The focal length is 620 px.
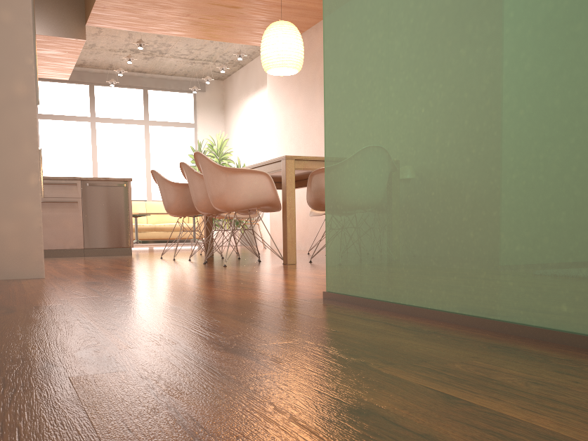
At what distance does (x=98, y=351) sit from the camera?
1.29 m

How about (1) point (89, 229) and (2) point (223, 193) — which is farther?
(1) point (89, 229)

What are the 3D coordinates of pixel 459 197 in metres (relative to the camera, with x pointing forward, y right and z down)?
(1.61, 0.42, -0.06)

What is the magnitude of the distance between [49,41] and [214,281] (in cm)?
589

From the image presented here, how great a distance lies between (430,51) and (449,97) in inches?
6.1

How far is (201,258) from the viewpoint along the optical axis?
617 centimetres

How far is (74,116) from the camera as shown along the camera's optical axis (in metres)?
11.9

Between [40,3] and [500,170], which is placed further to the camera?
[40,3]

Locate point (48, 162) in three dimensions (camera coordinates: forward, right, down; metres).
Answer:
(11.70, -4.58, -1.07)

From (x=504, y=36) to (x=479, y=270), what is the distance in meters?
0.54

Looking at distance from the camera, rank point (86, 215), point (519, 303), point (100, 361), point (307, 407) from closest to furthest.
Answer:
point (307, 407) → point (100, 361) → point (519, 303) → point (86, 215)

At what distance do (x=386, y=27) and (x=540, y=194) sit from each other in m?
0.79

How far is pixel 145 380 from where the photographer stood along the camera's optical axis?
1021 mm

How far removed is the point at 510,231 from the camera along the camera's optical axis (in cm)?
144

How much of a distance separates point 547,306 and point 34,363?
1.07m

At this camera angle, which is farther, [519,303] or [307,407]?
[519,303]

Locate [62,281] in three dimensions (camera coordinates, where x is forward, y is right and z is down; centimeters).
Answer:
(328, -123, 33)

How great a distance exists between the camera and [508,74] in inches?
57.5

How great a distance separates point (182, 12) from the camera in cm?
746

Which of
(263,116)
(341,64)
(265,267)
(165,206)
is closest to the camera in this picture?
(341,64)

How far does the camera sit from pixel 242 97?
483 inches

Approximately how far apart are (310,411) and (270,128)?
338 inches

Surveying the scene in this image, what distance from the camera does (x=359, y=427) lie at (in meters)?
0.76
